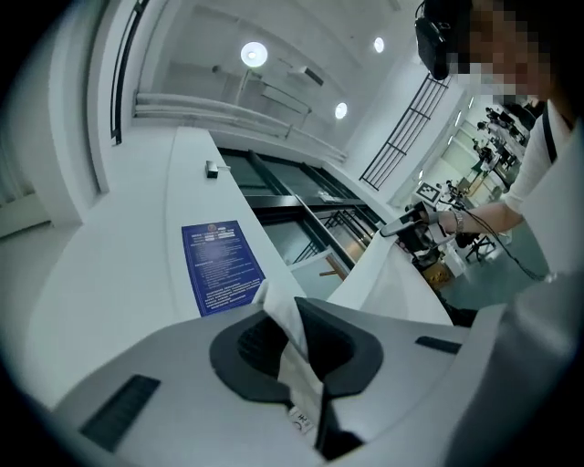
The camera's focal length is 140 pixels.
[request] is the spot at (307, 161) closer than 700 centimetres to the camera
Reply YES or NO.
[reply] YES
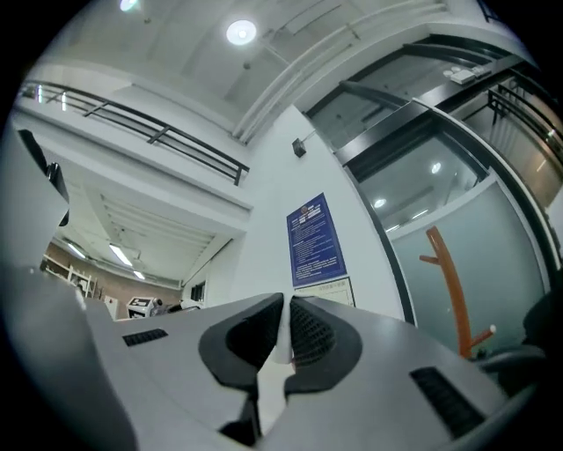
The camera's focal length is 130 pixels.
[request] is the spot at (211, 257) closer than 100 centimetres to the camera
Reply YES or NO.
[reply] NO
